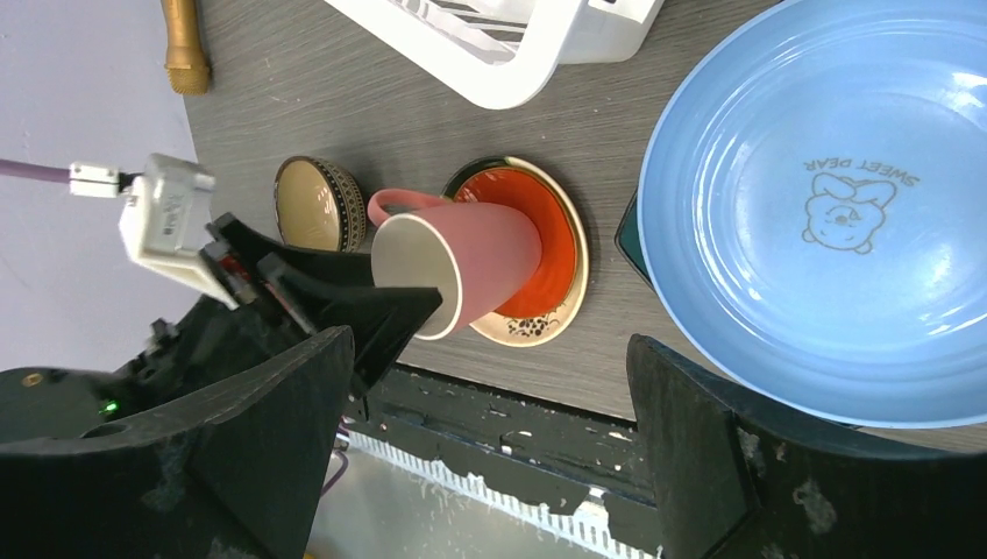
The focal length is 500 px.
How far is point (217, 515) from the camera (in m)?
0.078
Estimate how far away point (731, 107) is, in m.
0.256
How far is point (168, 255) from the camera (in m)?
0.238
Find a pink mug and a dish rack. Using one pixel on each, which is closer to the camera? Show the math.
Pink mug: at (461, 249), depth ~ 29.6 cm
Dish rack: at (491, 46), depth ~ 24.1 cm
Comparison: 24.1 < 29.6
Answer: dish rack
